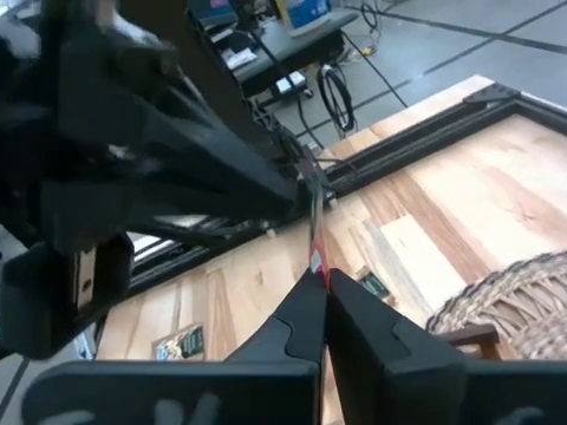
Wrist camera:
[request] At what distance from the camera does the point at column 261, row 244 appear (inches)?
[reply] 23.3 inches
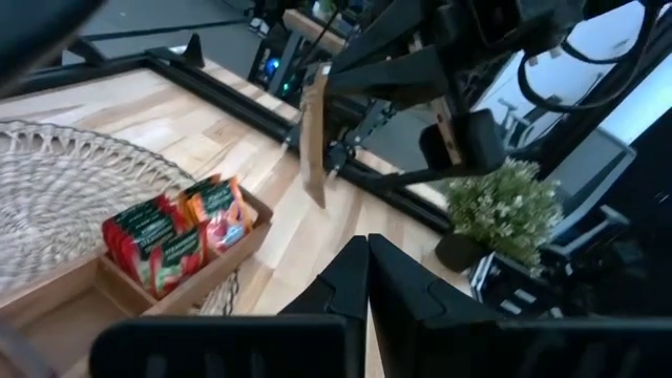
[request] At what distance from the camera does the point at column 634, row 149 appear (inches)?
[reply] 79.2 inches
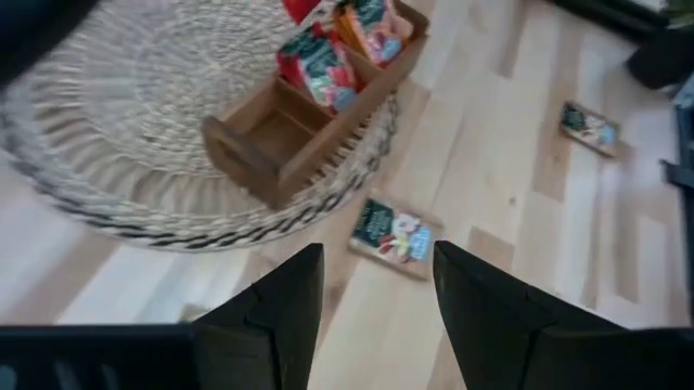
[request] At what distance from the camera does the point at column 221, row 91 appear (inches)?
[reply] 13.6 inches
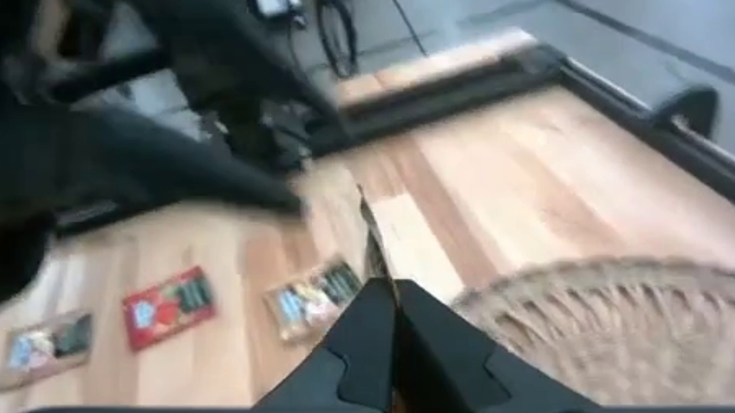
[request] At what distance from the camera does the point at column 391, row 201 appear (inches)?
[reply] 20.1 inches
